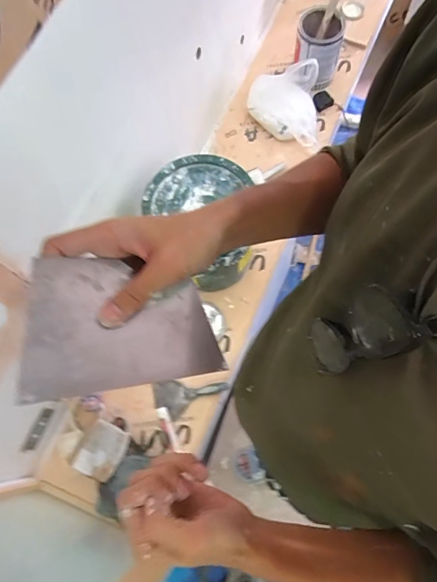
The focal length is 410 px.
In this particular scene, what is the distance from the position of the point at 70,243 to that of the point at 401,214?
0.729ft

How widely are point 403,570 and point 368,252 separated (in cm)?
27.5

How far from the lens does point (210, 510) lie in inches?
12.16

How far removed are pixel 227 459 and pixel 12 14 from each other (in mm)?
1396

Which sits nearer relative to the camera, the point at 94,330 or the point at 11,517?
the point at 94,330

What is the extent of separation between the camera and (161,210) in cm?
110.5

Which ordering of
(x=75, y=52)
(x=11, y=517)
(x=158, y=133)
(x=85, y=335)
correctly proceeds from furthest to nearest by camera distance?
(x=158, y=133) > (x=75, y=52) > (x=11, y=517) > (x=85, y=335)

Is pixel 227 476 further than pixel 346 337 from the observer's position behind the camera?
Yes

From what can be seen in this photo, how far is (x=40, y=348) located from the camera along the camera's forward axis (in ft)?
0.89

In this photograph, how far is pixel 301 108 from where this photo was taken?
1516 millimetres

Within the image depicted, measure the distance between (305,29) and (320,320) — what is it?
155.6 cm

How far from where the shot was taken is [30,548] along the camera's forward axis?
3.374 feet

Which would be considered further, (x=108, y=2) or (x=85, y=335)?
(x=108, y=2)

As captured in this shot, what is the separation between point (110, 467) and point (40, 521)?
221mm

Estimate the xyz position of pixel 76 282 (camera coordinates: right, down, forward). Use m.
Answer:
(-0.100, -0.005, 0.293)

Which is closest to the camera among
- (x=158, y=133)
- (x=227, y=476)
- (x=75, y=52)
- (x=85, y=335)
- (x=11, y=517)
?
(x=85, y=335)

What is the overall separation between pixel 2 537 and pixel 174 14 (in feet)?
5.02

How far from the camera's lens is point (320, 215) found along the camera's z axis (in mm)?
432

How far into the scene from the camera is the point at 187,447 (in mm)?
1183

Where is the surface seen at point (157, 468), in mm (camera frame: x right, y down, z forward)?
(-49, 142, 319)

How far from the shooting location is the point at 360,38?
1778mm

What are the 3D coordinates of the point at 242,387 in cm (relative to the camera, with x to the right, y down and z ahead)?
(3.0, 12.1, 49.9)

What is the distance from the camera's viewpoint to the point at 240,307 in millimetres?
1298
